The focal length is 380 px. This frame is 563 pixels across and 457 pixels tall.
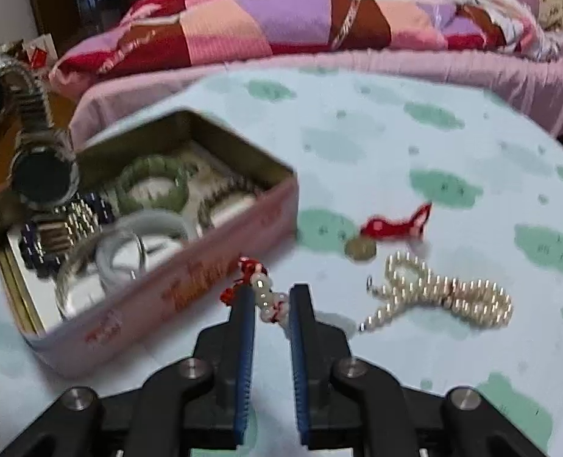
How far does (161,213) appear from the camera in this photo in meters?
0.261

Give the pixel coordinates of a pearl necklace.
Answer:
(442, 294)

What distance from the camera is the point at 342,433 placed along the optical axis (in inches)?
2.67

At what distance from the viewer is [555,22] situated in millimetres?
1063

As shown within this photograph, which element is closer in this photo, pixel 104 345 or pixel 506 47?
pixel 104 345

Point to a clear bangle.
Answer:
(132,248)

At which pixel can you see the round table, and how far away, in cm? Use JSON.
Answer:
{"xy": [492, 163], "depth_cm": 31.5}

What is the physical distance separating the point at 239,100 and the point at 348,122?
127 millimetres

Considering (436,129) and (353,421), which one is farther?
(436,129)

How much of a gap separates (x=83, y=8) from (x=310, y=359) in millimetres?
4764

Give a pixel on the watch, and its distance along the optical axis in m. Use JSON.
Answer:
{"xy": [43, 175], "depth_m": 0.116}

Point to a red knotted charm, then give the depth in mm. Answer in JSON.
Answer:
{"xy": [395, 228], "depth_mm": 261}

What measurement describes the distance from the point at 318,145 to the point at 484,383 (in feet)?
0.826

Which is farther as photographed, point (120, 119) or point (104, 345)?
point (120, 119)

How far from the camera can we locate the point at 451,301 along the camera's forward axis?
215 millimetres

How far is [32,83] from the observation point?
94 millimetres

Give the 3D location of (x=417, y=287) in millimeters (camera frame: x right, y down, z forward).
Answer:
(87, 39, 227)

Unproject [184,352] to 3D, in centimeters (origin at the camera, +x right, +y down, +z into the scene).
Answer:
(-5.5, 7.2, 20.3)

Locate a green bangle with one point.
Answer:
(156, 181)

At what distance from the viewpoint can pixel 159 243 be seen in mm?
259

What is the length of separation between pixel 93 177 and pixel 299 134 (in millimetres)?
199

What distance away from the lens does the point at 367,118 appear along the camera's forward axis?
37.6cm

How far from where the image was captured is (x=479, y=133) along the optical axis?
348mm
